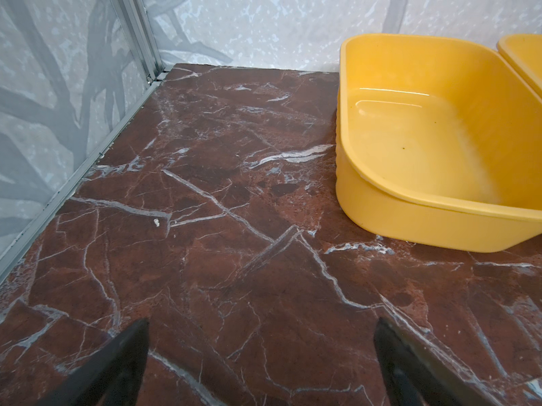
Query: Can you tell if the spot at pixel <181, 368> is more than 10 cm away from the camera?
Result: yep
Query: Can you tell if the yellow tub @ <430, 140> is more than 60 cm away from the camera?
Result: nope
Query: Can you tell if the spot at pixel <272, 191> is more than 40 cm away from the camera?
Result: nope
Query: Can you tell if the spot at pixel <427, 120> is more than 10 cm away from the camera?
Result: yep
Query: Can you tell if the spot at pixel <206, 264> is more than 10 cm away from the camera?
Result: yep
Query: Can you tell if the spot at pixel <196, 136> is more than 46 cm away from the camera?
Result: nope
